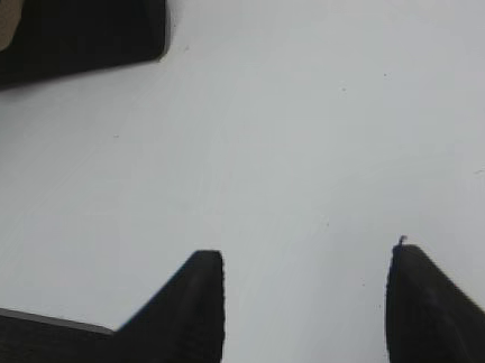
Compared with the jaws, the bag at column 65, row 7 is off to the left.
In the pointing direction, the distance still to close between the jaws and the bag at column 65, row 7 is 31 centimeters.
